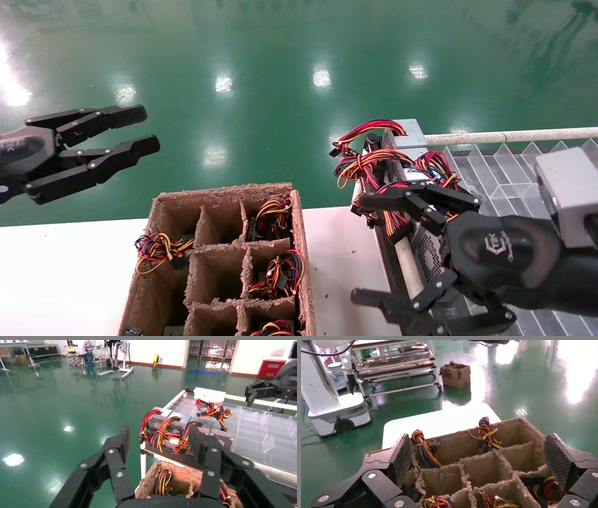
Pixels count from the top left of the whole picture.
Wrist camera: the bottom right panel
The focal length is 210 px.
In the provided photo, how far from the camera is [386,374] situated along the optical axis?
3260mm

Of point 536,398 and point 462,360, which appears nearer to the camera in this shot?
point 536,398

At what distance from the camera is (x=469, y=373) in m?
3.408

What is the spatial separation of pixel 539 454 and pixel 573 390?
2976 mm

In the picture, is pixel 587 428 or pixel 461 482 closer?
pixel 461 482

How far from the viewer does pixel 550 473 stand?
408 millimetres

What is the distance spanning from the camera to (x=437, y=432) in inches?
40.86

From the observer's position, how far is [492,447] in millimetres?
491

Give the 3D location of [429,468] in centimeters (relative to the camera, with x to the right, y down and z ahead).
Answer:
(-4.4, 10.0, 46.4)

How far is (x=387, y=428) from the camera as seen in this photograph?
1.126m

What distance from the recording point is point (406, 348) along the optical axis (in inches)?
167.39

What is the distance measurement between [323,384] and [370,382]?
172.7 cm

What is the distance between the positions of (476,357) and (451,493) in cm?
461.4

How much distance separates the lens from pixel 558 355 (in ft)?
14.014

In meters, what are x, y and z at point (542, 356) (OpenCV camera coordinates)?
(1.965, -1.428, 4.307)

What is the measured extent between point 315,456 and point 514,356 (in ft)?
13.445

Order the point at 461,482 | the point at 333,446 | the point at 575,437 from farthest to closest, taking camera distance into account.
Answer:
the point at 333,446 → the point at 575,437 → the point at 461,482
